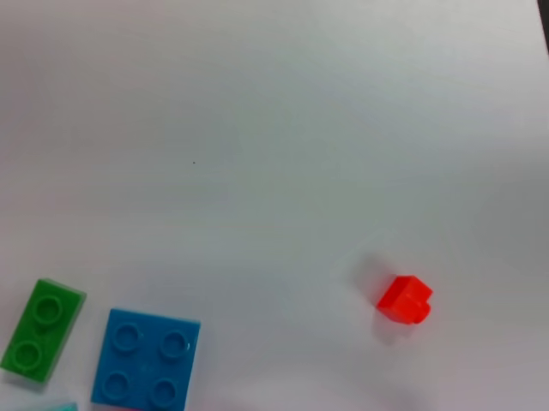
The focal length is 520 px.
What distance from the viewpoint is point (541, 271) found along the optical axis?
0.212 metres

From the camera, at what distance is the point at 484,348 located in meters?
0.204

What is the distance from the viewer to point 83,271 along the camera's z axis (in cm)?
18.7

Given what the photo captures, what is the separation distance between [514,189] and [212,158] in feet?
0.404

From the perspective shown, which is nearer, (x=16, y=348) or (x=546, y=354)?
(x=16, y=348)

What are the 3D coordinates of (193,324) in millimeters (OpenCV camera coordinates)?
(-26, 41, 183)

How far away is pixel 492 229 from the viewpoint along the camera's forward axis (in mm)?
211

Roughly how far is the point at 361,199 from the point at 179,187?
2.79 inches

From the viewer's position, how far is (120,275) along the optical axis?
0.189 m

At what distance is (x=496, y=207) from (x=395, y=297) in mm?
60

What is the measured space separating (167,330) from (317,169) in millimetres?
82

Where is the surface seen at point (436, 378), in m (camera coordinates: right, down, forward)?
(0.063, 0.064, 0.200)

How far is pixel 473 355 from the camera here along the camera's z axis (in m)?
0.203

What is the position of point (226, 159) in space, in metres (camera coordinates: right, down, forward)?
(-0.016, -0.019, 0.201)

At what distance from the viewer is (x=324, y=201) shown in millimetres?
204

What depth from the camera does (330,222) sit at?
0.203 meters

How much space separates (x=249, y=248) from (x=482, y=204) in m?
0.096

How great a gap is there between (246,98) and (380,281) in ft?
0.289

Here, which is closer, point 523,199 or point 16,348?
point 16,348

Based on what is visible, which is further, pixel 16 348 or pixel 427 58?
pixel 427 58

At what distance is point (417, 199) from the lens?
0.209 meters
